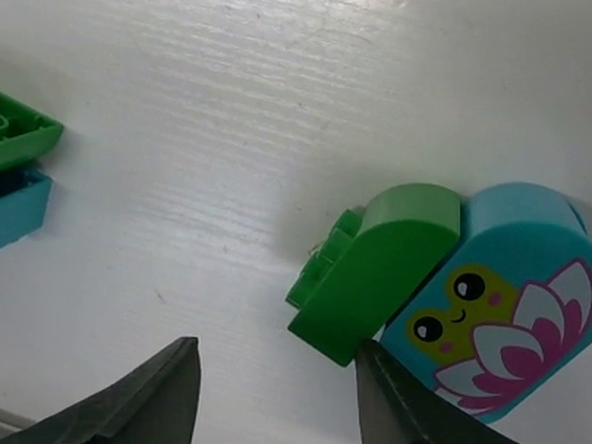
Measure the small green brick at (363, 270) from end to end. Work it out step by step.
Actual size ~ 5.4 cm
Edge pixels: (302, 339), (439, 186)
Apparent size = sqrt((439 - 302)**2 + (339 - 186)**2) = 205 px
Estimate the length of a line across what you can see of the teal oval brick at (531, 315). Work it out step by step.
Actual size ~ 3.8 cm
Edge pixels: (446, 260), (584, 349)
Apparent size = sqrt((584 - 446)**2 + (349 - 260)**2) = 164 px
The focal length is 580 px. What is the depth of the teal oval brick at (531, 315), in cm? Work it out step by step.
Distance = focal length * actual size / apparent size = 580 * 3.8 / 164 = 13.4 cm
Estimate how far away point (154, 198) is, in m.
0.180
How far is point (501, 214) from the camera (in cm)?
12.9
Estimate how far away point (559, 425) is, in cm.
17.8
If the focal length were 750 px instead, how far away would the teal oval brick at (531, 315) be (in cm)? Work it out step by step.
Distance = focal length * actual size / apparent size = 750 * 3.8 / 164 = 17.4 cm
